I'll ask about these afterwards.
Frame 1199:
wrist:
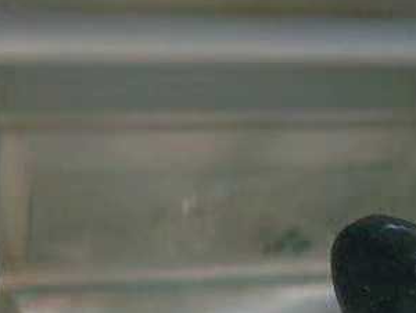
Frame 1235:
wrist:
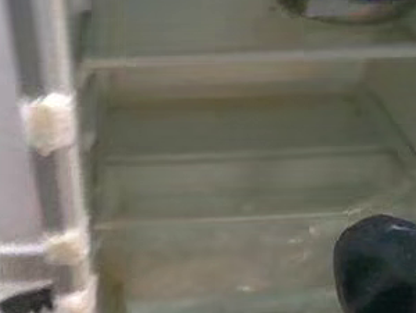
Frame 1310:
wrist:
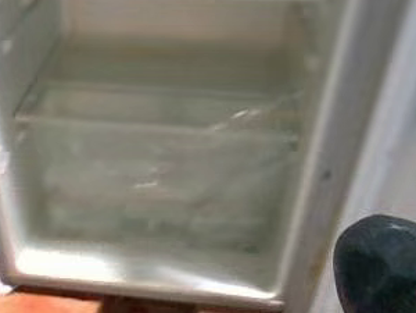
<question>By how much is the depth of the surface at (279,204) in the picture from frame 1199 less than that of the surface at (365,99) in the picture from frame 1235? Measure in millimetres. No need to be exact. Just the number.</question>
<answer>356</answer>
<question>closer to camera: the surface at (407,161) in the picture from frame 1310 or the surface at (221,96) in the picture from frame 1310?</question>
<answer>surface at (407,161) in the picture from frame 1310</answer>
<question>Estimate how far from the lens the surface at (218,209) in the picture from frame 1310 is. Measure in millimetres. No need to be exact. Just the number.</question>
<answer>828</answer>
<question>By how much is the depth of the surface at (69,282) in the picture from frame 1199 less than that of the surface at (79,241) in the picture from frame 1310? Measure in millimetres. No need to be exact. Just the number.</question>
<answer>521</answer>
